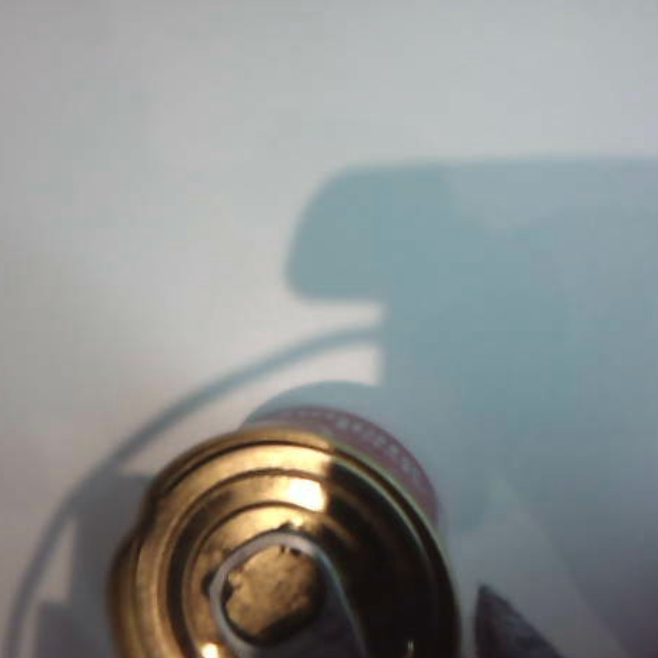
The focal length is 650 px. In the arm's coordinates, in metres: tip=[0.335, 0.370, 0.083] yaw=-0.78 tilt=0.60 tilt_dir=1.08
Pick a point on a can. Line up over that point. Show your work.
Can: pixel (283, 560)
Where the gripper would land: (228, 589)
Error right in the picture ≈ 0.009 m
Error up in the picture ≈ 0.006 m
Picture right, in the arm's axes = (cos(yaw), sin(yaw)) = (cos(-0.78), sin(-0.78)) = (0.711, -0.703)
Picture up, in the arm's axes = (-sin(yaw), cos(yaw)) = (0.703, 0.711)
Move = error right × picture right + error up × picture up = 0.009 × (0.711, -0.703) + 0.006 × (0.703, 0.711) = (0.011, -0.002) m
New position = tip + move = (0.335, 0.370) + (0.011, -0.002) = (0.346, 0.368) m
Distance to move = √(0.011² + (-0.002)²) = 0.011 m
Lined up before moving (within 0.02 m)? 0.011 < 0.02, so yes
